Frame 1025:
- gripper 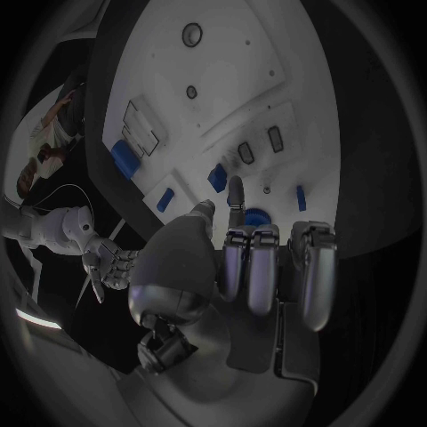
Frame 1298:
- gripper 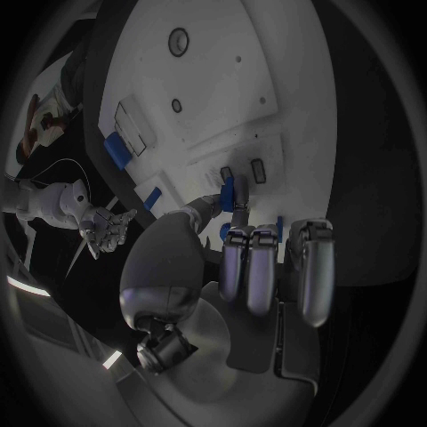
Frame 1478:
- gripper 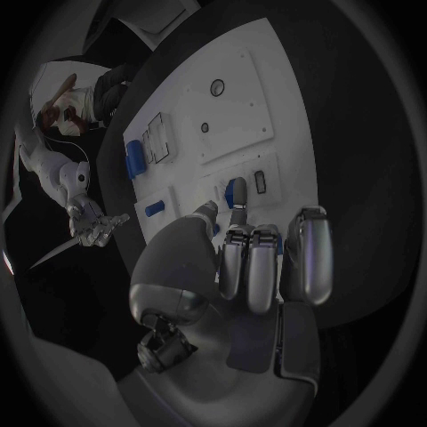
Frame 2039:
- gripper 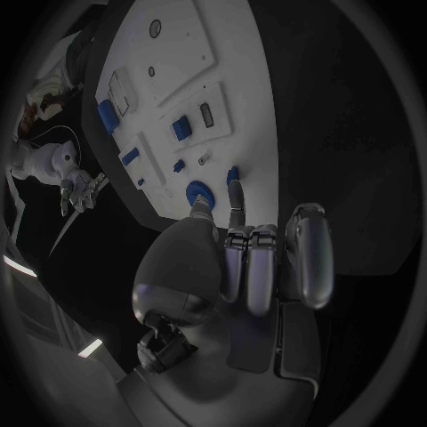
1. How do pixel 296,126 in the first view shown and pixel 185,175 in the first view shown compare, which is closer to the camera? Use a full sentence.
Comparing pixel 296,126 in the first view shown with pixel 185,175 in the first view shown, the nearer to the camera is pixel 296,126 in the first view shown.
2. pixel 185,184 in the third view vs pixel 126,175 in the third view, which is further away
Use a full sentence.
Between pixel 185,184 in the third view and pixel 126,175 in the third view, the object deeper in the scene is pixel 126,175 in the third view.
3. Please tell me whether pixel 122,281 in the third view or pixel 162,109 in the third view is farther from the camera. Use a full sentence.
Comparing pixel 122,281 in the third view with pixel 162,109 in the third view, the object at greater depth is pixel 122,281 in the third view.
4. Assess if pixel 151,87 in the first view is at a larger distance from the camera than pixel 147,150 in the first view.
No
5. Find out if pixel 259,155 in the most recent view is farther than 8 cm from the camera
Yes
